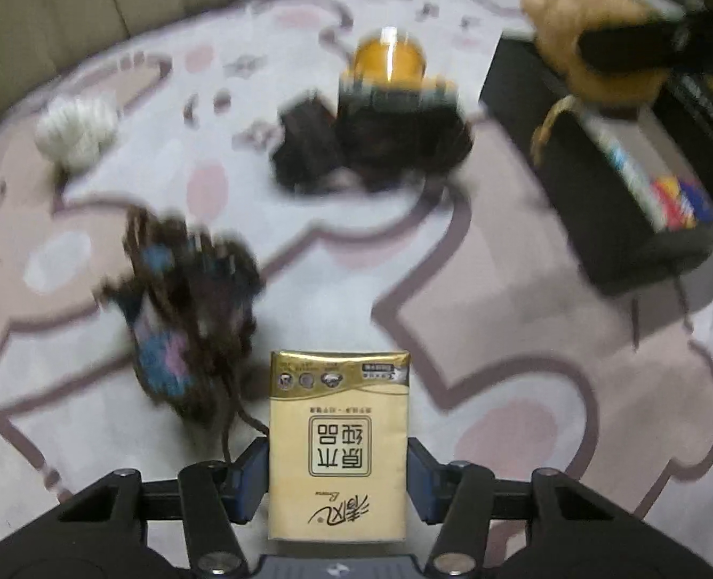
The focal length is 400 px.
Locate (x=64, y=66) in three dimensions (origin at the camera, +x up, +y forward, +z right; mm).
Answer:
(247, 278, -288)

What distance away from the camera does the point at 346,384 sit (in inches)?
5.05

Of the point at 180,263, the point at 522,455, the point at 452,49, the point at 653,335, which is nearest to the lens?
the point at 180,263

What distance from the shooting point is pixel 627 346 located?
8.31 inches

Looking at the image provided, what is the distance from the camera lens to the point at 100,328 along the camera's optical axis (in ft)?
0.661

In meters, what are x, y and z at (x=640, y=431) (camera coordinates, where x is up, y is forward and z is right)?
(-0.081, 0.194, 0.183)

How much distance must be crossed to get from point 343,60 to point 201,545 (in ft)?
1.094

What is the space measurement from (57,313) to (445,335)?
0.786ft

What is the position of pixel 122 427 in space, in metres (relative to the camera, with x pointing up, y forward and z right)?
(-0.072, 0.182, -0.128)

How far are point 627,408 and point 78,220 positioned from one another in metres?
0.384

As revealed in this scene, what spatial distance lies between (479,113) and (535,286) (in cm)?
14.4

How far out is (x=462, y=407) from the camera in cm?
19.2

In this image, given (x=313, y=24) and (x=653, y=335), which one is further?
(x=313, y=24)

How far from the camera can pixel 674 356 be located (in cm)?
21.3

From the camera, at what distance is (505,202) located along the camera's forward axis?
9.49 inches

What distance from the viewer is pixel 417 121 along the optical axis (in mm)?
212

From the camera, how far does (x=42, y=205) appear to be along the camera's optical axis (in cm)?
23.5

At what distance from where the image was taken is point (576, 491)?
7.5 cm

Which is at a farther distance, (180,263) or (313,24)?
(313,24)

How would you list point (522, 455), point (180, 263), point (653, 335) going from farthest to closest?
point (653, 335), point (522, 455), point (180, 263)

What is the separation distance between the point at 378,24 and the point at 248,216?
0.247 meters

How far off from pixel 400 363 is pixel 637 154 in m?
0.336
